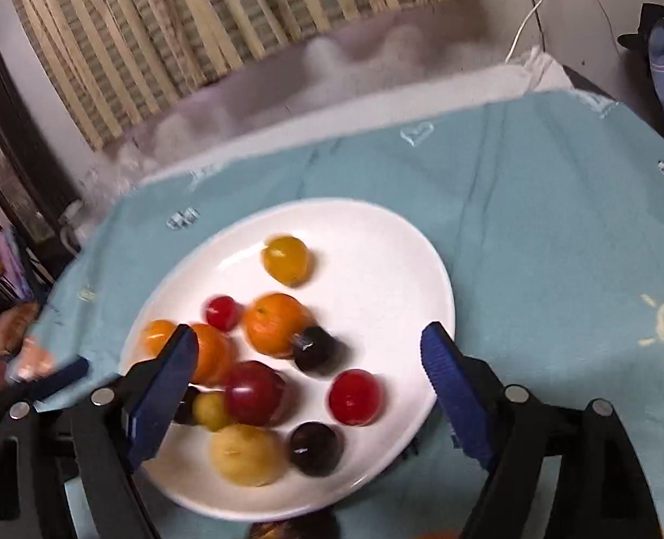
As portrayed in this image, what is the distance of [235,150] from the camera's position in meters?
0.550

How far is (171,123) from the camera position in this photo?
3.336 feet

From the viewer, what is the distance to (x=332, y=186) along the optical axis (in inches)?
13.57

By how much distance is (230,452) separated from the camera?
148 millimetres

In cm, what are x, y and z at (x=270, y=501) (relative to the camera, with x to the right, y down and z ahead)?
(-2.9, 12.3, 14.2)

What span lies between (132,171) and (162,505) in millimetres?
1317

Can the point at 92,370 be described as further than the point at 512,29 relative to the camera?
No

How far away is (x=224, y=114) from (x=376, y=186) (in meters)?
0.895

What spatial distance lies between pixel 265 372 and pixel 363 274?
10.5cm

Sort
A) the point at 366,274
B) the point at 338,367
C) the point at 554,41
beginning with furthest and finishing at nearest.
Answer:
the point at 554,41
the point at 366,274
the point at 338,367

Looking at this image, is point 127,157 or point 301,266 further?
point 127,157

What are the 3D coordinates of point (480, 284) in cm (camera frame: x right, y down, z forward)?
(9.9, 1.1, 20.6)

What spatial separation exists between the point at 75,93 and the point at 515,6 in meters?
1.536

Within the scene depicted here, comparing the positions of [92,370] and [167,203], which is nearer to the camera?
[92,370]

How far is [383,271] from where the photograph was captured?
0.236 meters

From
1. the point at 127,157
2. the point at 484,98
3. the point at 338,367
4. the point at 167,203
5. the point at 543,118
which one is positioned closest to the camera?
the point at 338,367

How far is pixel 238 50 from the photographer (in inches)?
26.76

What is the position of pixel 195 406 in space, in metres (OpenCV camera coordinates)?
(-0.088, 0.092, 0.194)

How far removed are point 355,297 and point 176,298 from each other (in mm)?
167

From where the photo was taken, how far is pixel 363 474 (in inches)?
5.09

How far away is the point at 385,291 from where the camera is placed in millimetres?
228

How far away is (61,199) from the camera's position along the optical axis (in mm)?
1133

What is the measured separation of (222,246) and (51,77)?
126.8cm
